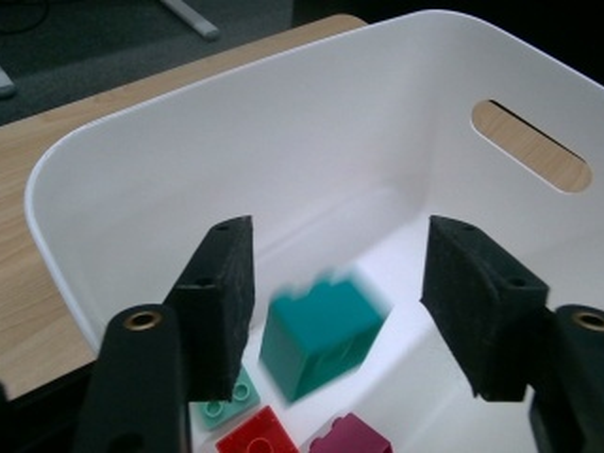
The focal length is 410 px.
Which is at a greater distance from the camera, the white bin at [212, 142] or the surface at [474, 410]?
the surface at [474, 410]
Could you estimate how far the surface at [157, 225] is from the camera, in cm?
approx. 19.5 cm
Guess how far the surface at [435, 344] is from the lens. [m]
approx. 0.267 m
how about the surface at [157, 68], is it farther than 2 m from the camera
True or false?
false
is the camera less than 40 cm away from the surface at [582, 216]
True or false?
true
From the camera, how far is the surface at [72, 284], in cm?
approx. 12.4 cm
